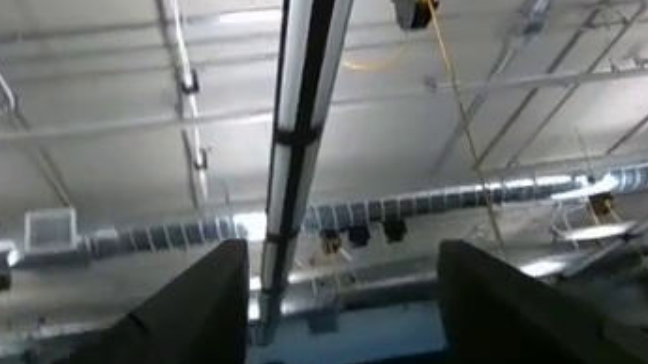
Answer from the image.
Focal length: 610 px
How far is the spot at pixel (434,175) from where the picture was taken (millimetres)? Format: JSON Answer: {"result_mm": 4555}
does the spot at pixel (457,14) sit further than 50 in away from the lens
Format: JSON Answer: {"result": true}
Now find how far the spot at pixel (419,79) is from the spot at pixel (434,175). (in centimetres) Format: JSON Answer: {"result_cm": 122.7}
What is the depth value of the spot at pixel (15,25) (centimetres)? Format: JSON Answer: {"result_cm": 252.9}
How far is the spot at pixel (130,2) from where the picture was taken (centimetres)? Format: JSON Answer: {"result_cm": 254.0}
